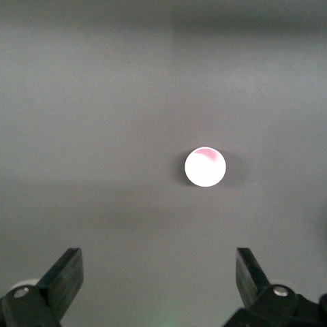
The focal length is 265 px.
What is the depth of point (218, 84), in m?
0.550
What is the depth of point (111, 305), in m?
0.665
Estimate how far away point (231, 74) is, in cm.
54.4
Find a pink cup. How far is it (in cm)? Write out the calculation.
Pixel: (205, 167)
Opposite edges: (187, 158), (223, 176)
Apparent size = √((223 − 187)² + (176 − 158)²) = 40 px
Real size ≈ 7.9 cm
Distance from the camera = focal length × real size ÷ apparent size = 265 × 7.9 ÷ 40 = 52.3 cm
